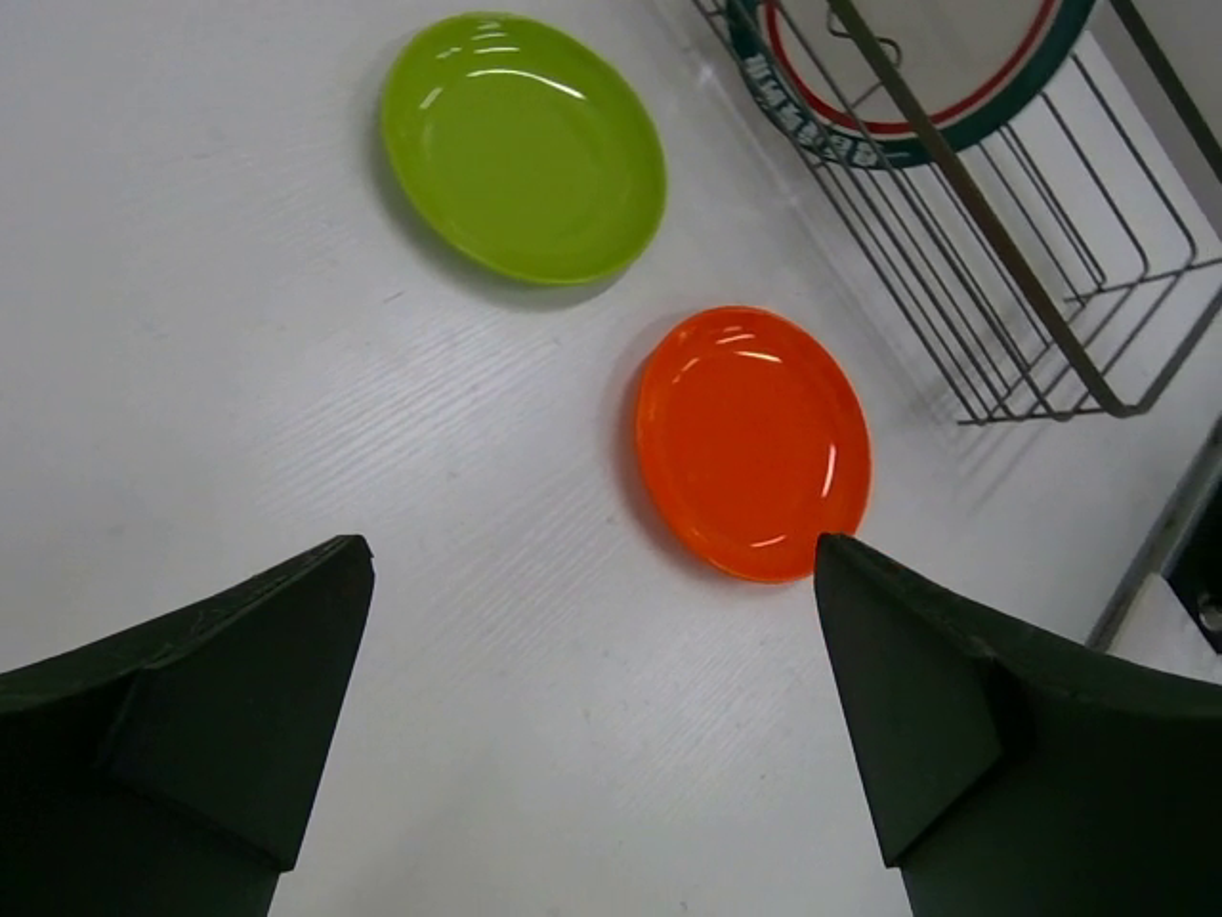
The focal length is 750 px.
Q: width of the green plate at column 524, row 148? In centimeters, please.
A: Side to side, the width of the green plate at column 524, row 148 is about 14.8 centimeters.
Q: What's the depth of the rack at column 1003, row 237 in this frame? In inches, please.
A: The rack at column 1003, row 237 has a depth from the camera of 14.8 inches.
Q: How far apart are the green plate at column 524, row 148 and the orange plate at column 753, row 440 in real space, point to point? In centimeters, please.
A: The Euclidean distance from the green plate at column 524, row 148 to the orange plate at column 753, row 440 measures 19.5 centimeters.
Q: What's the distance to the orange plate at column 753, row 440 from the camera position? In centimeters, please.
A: The distance between the lens and the orange plate at column 753, row 440 is 40.8 centimeters.
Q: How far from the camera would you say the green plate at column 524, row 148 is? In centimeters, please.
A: The camera sees the green plate at column 524, row 148 at a depth of 38.4 centimeters.
